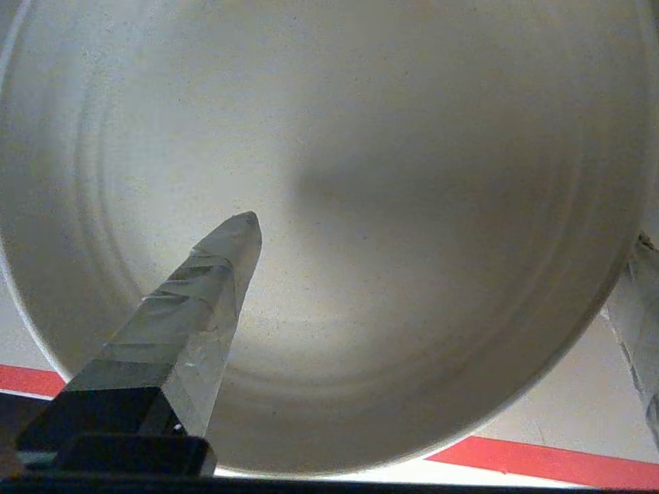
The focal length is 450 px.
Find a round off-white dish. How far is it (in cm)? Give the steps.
Position in the image: (334, 226)
Edges: (0, 237), (633, 237)
Size in the image = 633 - 0 = 633 px
Actual size ≈ 18.9 cm
Distance from the camera = focal length · actual size / size in the image = 450 · 18.9 / 633 = 13.4 cm
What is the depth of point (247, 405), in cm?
13.9
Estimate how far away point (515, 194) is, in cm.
13.6
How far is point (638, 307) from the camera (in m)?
0.095
